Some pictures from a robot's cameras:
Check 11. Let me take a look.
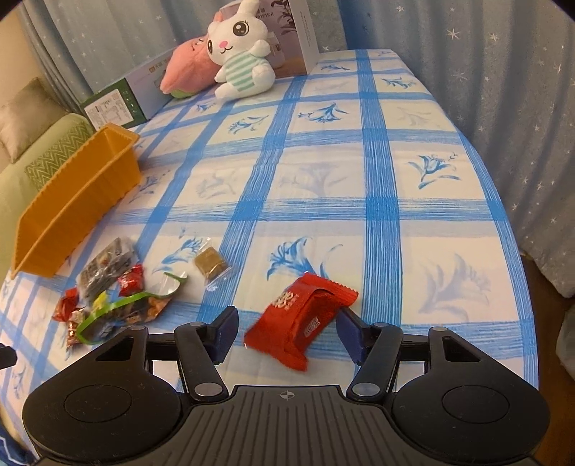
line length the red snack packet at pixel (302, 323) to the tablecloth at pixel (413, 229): 117 mm
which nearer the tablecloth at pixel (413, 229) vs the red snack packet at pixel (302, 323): the red snack packet
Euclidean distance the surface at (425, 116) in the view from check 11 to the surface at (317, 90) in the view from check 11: 180 mm
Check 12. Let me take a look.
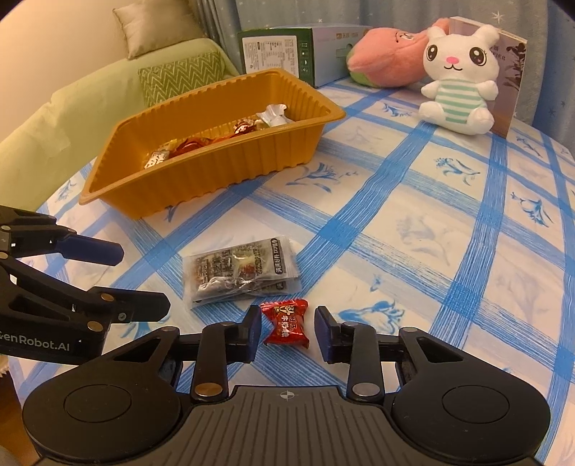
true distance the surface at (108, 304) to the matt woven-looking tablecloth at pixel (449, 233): 253 mm
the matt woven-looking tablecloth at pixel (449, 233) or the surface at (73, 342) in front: the surface at (73, 342)
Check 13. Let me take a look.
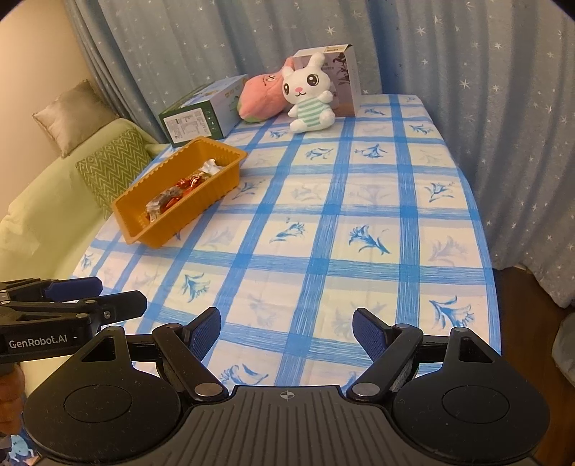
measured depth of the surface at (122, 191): 1222 mm
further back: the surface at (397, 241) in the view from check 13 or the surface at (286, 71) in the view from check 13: the surface at (286, 71) in the view from check 13
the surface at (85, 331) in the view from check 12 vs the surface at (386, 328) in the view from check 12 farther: the surface at (386, 328) in the view from check 12
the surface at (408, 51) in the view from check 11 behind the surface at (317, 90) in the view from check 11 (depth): 93 mm
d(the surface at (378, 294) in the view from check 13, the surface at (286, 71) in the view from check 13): 572 mm
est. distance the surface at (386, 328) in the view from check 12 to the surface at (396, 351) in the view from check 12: 90 mm
